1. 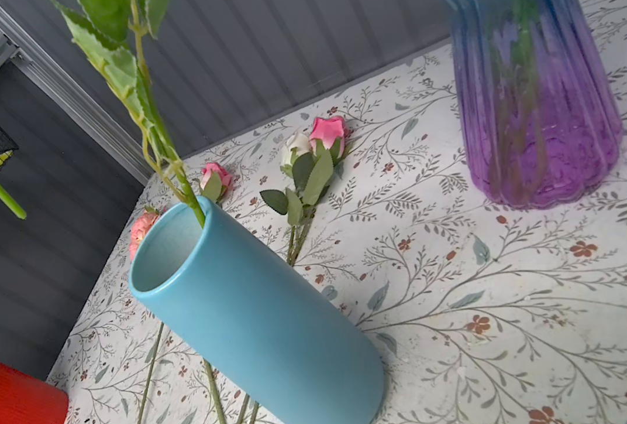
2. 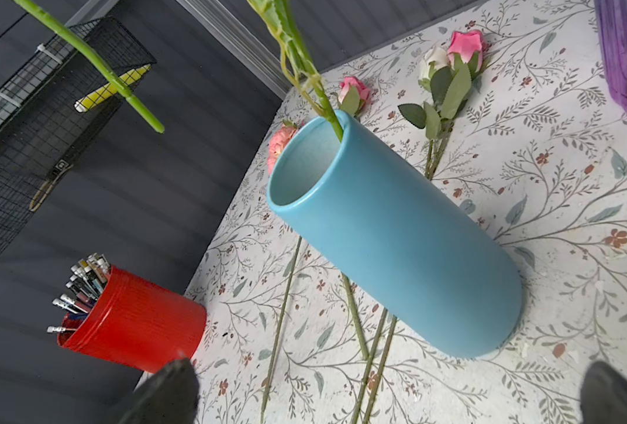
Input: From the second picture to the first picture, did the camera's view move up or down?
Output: Up.
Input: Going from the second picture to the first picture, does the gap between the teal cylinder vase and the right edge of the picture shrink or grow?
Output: Grow.
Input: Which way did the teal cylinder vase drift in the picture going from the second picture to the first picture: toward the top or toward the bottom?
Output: Toward the bottom.
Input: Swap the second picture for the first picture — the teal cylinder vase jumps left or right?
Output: Left.
